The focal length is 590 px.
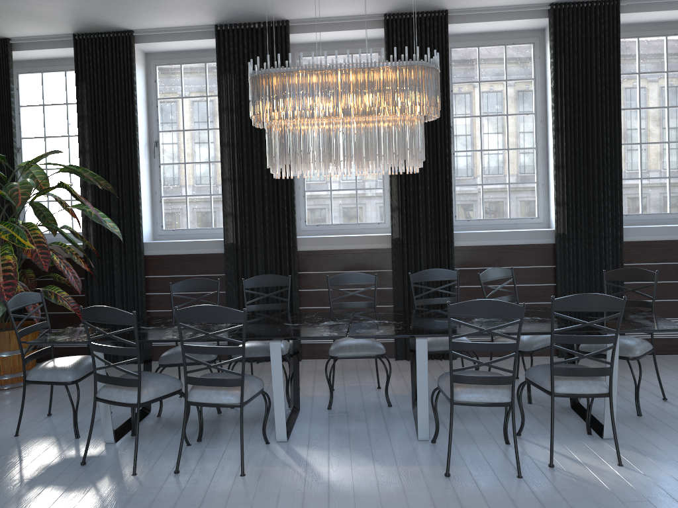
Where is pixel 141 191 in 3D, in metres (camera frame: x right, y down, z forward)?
(-2.02, -0.40, 5.99)

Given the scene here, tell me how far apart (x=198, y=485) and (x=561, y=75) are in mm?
4583

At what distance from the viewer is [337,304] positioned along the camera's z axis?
4.70m

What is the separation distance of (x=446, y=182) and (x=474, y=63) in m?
1.33

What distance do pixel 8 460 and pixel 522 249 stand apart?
4427 mm

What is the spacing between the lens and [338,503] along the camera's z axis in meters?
2.89

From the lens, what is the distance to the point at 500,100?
5911 mm

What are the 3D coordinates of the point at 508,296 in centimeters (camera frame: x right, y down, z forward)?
(138, 54, 476)

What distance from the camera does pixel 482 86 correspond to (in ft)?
19.4

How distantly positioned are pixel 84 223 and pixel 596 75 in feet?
16.9

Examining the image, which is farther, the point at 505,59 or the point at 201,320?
the point at 505,59

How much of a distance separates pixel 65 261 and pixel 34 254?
0.31m

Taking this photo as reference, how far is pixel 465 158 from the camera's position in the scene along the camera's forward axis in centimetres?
596

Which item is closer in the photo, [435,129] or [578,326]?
[578,326]

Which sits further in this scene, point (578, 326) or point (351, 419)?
point (351, 419)

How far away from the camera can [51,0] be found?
493cm

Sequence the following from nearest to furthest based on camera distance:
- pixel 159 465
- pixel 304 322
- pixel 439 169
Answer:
pixel 159 465 < pixel 304 322 < pixel 439 169

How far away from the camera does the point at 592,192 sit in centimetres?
547

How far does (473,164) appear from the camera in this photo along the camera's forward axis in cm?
595

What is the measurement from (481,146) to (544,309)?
7.31 ft

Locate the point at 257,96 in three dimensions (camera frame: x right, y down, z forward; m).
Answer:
(-0.53, -0.86, 3.78)

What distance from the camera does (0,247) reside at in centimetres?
477

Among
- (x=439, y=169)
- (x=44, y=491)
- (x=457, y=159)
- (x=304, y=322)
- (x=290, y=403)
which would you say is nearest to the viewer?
(x=44, y=491)
